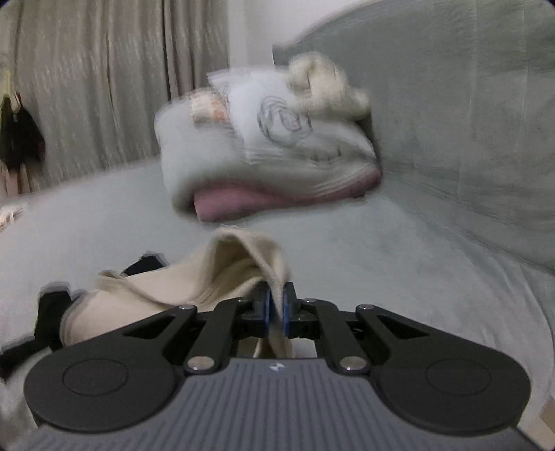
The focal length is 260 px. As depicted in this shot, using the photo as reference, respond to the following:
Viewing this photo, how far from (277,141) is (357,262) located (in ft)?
1.084

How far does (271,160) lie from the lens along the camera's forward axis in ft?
1.910

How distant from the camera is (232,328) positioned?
7.9 centimetres

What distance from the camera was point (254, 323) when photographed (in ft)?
0.293

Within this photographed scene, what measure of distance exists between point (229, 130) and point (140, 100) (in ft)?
6.311

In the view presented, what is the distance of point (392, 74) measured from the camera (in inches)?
23.27

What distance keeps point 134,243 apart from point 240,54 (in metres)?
2.345

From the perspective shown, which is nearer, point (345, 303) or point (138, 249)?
point (345, 303)

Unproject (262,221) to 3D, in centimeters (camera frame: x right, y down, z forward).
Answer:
(-4.0, -1.4, 61.1)

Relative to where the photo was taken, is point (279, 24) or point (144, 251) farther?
point (279, 24)

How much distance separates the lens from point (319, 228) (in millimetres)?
564

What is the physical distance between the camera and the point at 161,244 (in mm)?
563

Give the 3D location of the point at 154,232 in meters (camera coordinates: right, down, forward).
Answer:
(-0.319, 0.014, 0.613)

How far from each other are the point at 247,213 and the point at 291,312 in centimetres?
51.8

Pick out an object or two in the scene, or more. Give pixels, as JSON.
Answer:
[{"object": "cream garment", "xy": [222, 271]}]

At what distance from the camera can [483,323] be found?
269mm

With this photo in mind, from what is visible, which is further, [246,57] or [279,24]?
[246,57]

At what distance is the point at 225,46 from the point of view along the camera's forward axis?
6.702 ft
